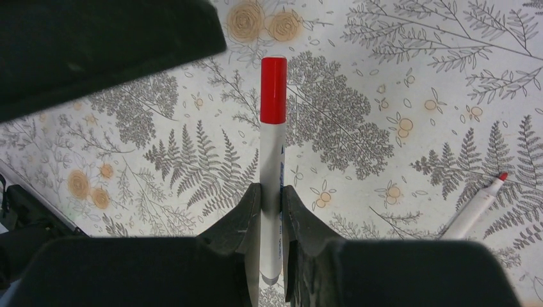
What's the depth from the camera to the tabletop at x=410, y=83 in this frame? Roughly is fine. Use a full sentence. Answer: The depth at the tabletop at x=410, y=83 is 0.23 m.
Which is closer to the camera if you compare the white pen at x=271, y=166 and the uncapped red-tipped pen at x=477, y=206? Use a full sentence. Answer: In this photo, of the white pen at x=271, y=166 and the uncapped red-tipped pen at x=477, y=206, the one closer to the camera is the white pen.
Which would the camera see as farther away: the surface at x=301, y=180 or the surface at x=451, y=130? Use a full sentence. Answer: Given the surface at x=301, y=180 and the surface at x=451, y=130, the farther one from the lens is the surface at x=301, y=180.
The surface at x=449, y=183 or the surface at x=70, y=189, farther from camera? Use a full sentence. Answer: Comparing the surface at x=70, y=189 and the surface at x=449, y=183, the more distant object is the surface at x=70, y=189.
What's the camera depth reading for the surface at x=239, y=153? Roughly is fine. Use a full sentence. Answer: The depth of the surface at x=239, y=153 is 0.29 m.
